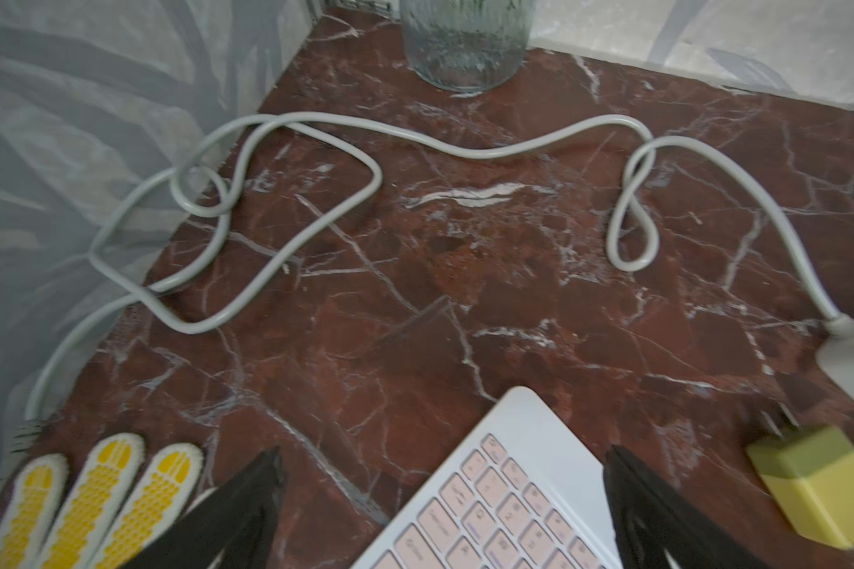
In this image, the pink keyboard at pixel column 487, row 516 sits on the gripper's right.
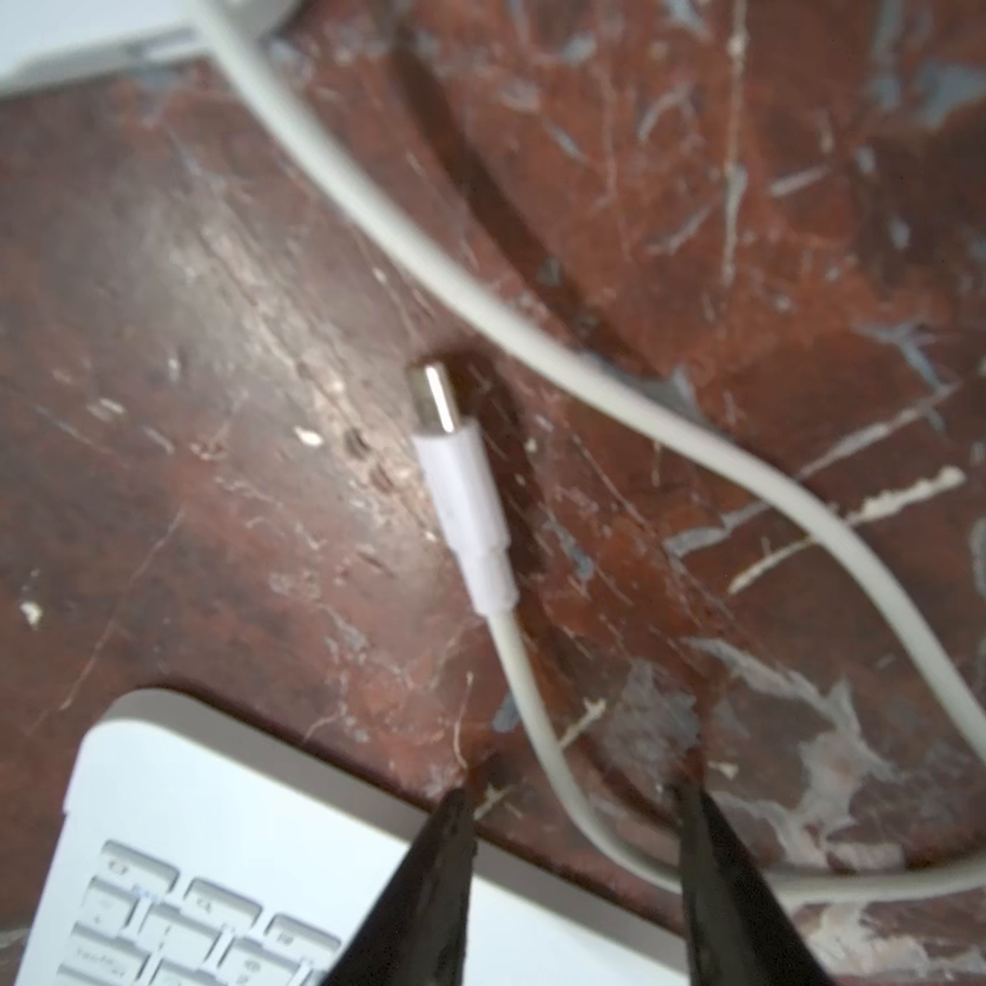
In this image, the connector at pixel column 450, row 449 sits on the gripper's left.
